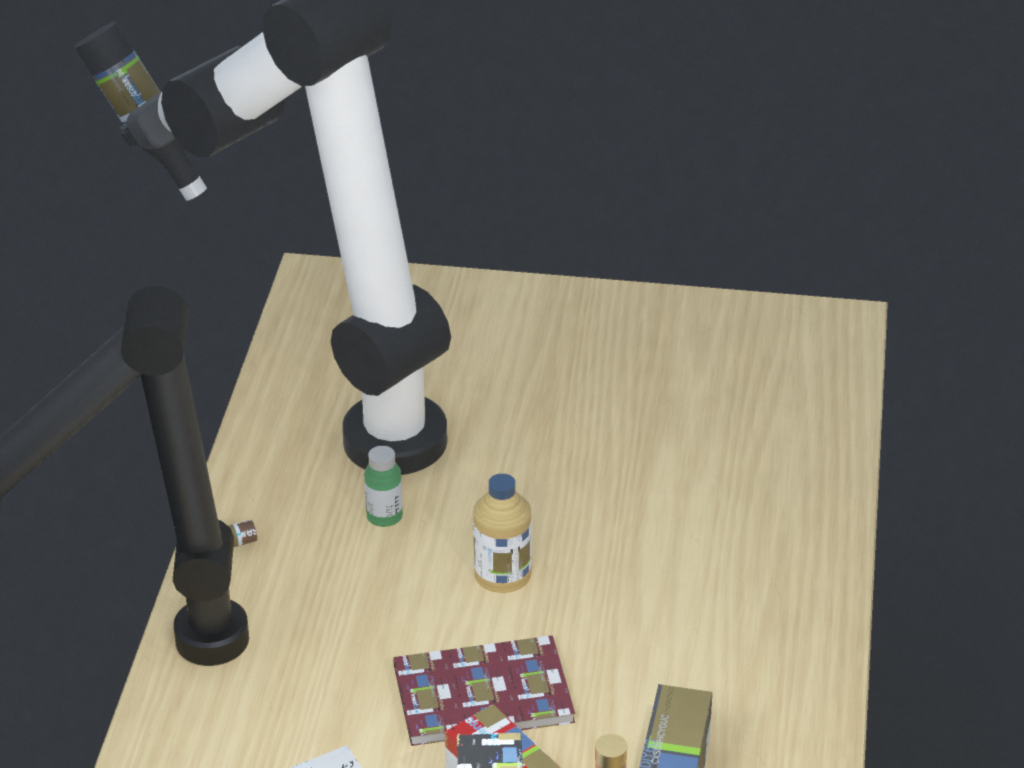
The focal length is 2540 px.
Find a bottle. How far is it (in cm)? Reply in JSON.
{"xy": [502, 537], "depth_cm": 281.0}
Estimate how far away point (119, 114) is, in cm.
309.7
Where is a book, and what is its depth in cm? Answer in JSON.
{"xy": [482, 684], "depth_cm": 273.0}
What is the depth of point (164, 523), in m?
3.87
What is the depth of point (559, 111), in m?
4.78
